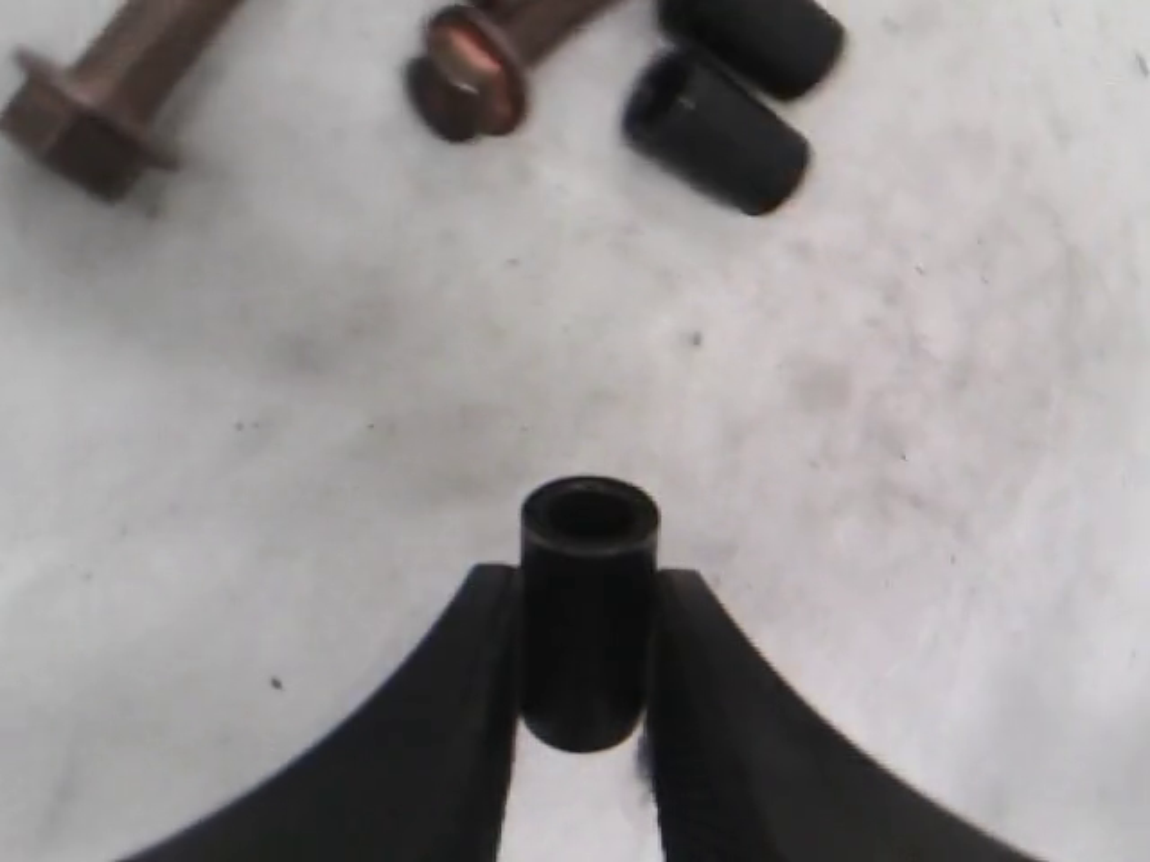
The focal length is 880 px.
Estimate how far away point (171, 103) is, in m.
0.117
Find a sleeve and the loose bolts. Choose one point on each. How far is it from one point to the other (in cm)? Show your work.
Sleeve: at (590, 620), depth ≈ 10.7 cm
Loose bolts: at (469, 72), depth ≈ 12.4 cm
Gap across the image ≈ 7.4 cm
Depth gap = 12.4 − 10.7 = 1.7 cm
Distance = √(gap across the image² + depth gap²) = √(7.4² + 1.7²) = 7.6 cm
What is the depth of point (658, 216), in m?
0.168
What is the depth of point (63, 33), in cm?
10.8
